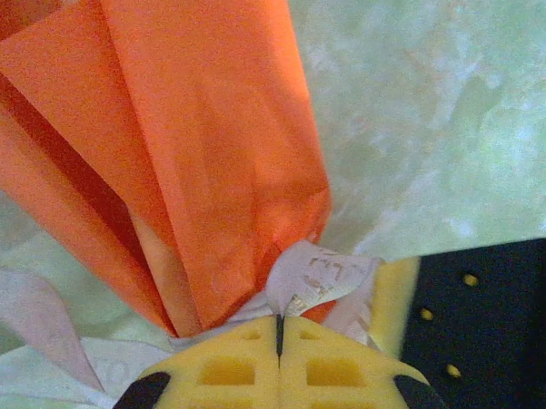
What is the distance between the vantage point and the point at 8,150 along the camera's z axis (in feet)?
0.328

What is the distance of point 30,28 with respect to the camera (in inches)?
3.82

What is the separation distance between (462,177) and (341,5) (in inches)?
4.87

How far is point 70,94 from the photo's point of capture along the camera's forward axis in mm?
103

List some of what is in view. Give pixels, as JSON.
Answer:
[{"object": "orange paper", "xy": [194, 148]}]

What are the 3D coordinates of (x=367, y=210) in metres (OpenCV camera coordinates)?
(0.052, 0.003, 0.197)

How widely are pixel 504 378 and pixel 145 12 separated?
0.133 meters

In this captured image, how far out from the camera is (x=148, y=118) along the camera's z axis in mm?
102

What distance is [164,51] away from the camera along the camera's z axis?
0.099 m

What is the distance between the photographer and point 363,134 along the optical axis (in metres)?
0.191

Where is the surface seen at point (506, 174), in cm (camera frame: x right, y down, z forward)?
(15.2, -2.0, 22.9)

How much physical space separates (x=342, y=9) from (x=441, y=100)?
0.078 meters

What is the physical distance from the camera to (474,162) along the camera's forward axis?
219mm

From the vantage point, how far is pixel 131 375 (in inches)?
5.96

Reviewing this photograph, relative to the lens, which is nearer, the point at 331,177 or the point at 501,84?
the point at 331,177

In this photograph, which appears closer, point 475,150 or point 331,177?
point 331,177

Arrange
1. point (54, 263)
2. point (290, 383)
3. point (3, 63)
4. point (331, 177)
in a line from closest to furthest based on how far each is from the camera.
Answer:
1. point (290, 383)
2. point (3, 63)
3. point (54, 263)
4. point (331, 177)
